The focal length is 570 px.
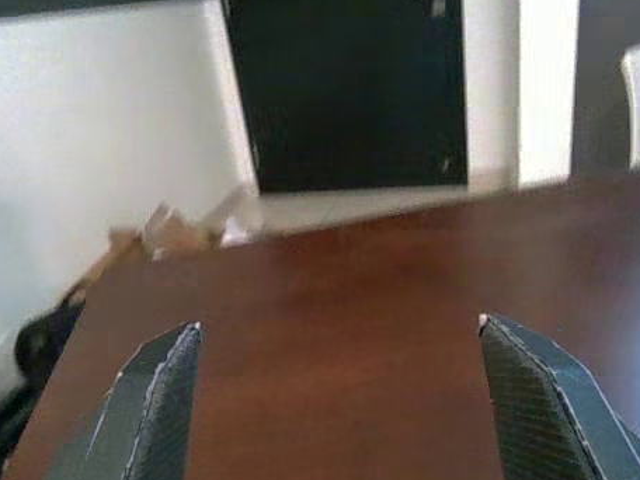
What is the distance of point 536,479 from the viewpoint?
0.085m

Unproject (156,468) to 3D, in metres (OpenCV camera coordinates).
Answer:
(-0.023, 0.032, 0.077)

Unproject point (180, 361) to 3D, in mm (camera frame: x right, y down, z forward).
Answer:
(-24, 21, 94)

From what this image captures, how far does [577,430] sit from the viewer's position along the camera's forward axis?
0.076 metres

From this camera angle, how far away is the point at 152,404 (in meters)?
0.080

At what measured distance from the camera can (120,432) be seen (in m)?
0.075

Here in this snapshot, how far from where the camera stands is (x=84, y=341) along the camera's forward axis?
1.553 feet

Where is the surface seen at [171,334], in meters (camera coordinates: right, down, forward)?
(-0.027, 0.017, 0.101)

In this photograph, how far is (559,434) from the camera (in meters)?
0.078

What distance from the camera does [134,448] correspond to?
2.84 inches

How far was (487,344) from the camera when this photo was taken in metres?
0.107

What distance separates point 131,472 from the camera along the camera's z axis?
69 mm
